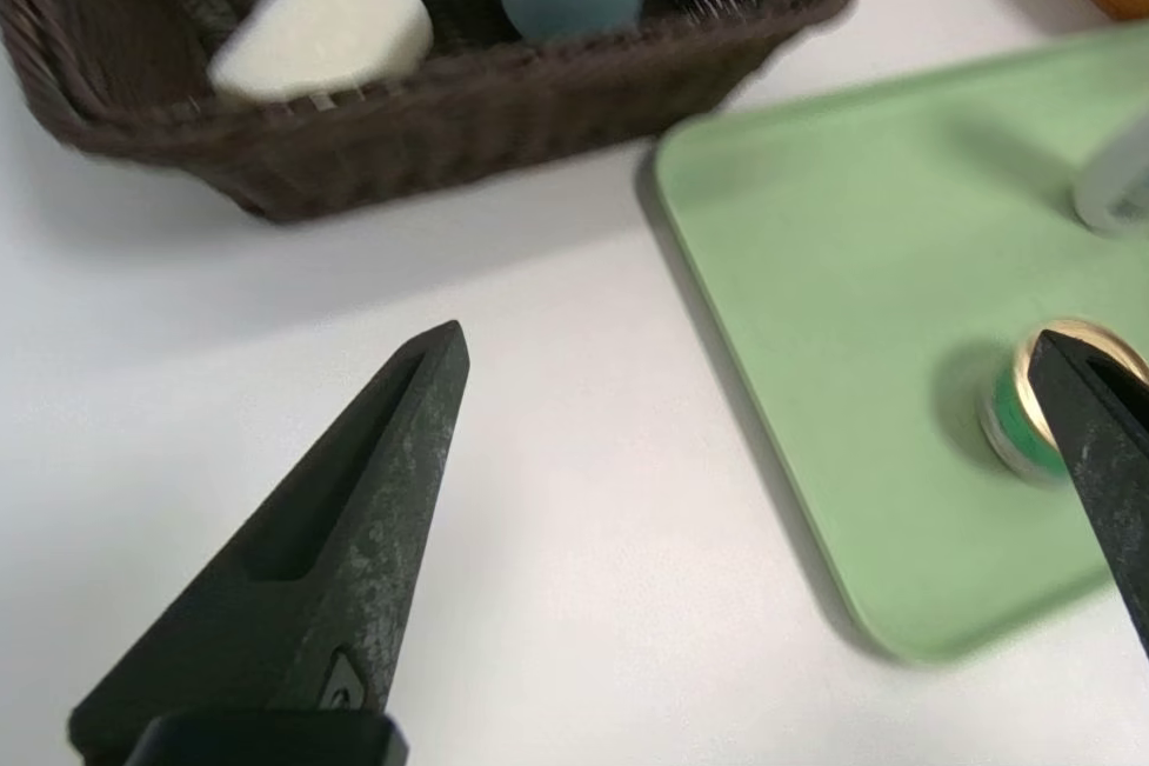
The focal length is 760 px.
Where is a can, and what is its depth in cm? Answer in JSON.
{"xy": [1010, 415], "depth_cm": 30.7}
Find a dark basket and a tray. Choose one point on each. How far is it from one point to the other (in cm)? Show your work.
Dark basket: at (121, 12), depth ≈ 30.6 cm
Tray: at (884, 241), depth ≈ 37.0 cm
Difference in the image plane ≈ 33.8 cm
Depth difference = 37.0 - 30.6 = 6.4 cm
Distance = sqrt(difference in the image plane^2 + depth difference^2) = sqrt(33.8^2 + 6.4^2) = 34.4 cm
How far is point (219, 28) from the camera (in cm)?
36.5
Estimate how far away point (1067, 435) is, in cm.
11.3
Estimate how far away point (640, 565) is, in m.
0.293
